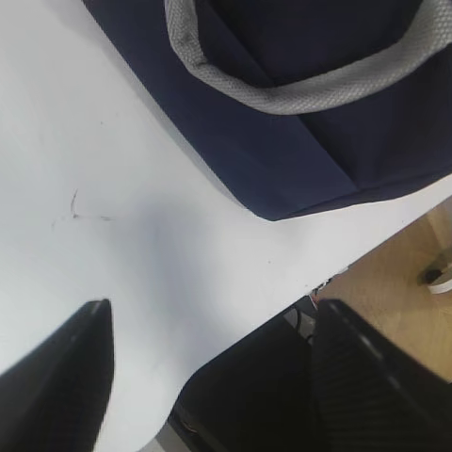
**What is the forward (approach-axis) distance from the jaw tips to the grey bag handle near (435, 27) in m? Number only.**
0.071

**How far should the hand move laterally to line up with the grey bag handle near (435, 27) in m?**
0.075 right

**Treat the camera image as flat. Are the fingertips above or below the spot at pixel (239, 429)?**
above

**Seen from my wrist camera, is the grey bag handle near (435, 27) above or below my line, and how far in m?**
0.074 up

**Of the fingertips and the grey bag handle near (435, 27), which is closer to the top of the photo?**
the grey bag handle near (435, 27)

